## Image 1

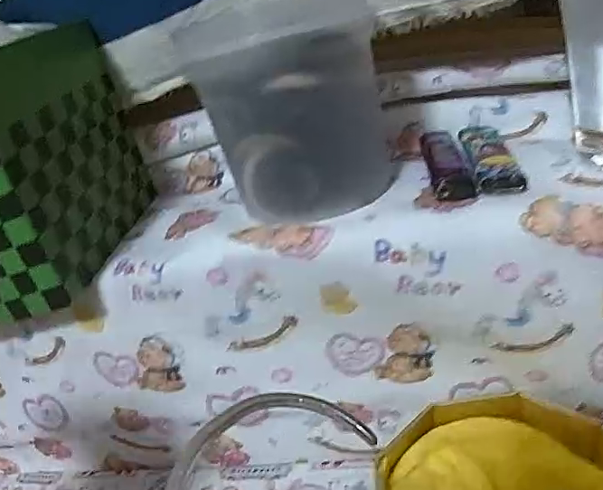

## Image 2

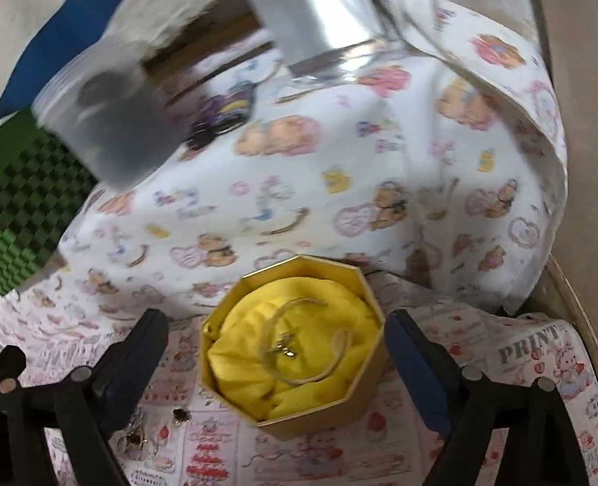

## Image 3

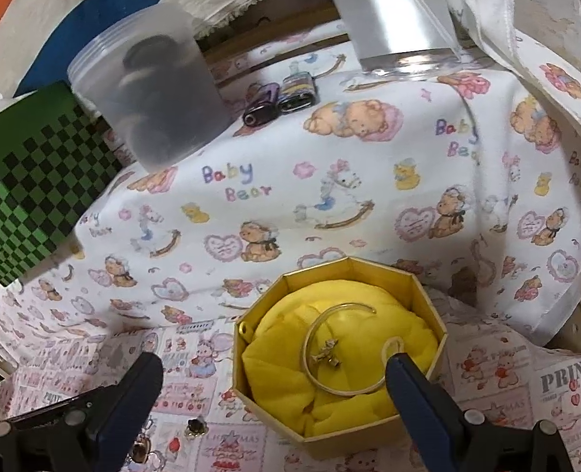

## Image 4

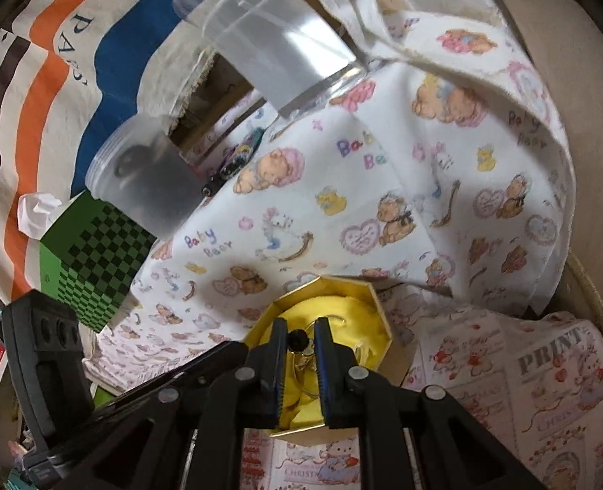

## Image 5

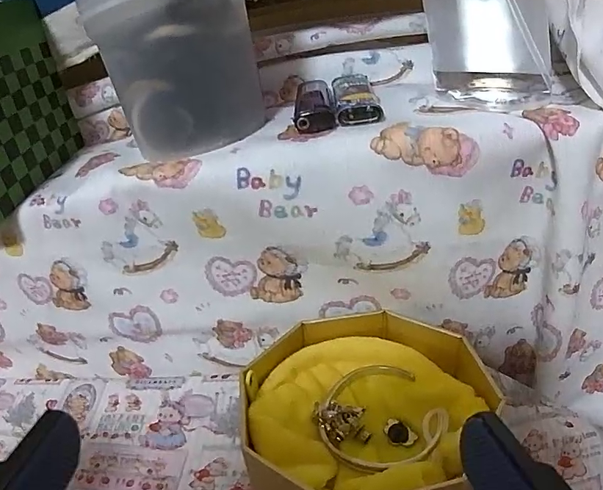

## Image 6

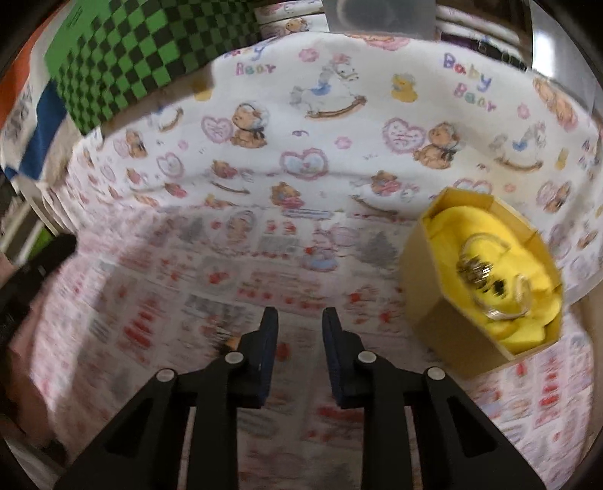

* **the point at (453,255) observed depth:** 117 mm
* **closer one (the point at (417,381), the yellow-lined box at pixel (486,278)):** the point at (417,381)
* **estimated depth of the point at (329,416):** 103 mm
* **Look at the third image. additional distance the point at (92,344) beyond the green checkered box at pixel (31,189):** 132 mm
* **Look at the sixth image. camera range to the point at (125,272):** 194 mm
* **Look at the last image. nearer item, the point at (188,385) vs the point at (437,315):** the point at (188,385)
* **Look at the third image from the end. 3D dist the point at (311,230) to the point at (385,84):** 98 mm
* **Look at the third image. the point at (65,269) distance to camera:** 226 mm
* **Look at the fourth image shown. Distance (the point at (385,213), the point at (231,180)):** 102 mm
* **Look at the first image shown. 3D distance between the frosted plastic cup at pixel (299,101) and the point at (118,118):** 146 mm
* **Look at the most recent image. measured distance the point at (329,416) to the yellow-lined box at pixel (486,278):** 124 mm
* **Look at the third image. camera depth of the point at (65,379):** 262 mm
